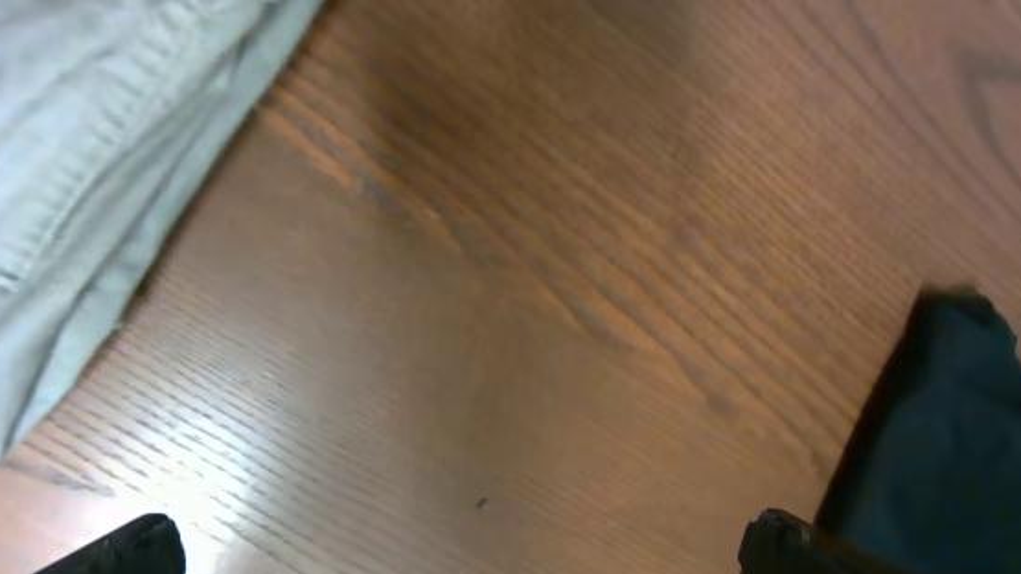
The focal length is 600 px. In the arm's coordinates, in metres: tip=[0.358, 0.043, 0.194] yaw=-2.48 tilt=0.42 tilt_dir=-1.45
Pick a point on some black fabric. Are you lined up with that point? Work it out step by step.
Black fabric: at (935, 503)
Going straight down, the gripper lands at: (369, 360)
Error right in the image ≈ 0.338 m
Error up in the image ≈ -0.093 m
Image right, in the arm's axes = (cos(yaw), sin(yaw)) = (cos(-2.48), sin(-2.48)) = (-0.789, -0.614)
Image up, in the arm's axes = (-sin(yaw), cos(yaw)) = (0.614, -0.789)
Move = error right * image right + error up * image up = 0.338 * (-0.789, -0.614) + (-0.093) * (0.614, -0.789) = (-0.324, -0.134) m
Goal = tip + move = (0.358, 0.043) + (-0.324, -0.134) = (0.034, -0.091) m
Distance to move = sqrt((-0.324)^2 + (-0.134)^2) = 0.351 m
Lined up (within 0.02 m)? 0.351 >= 0.02, so no
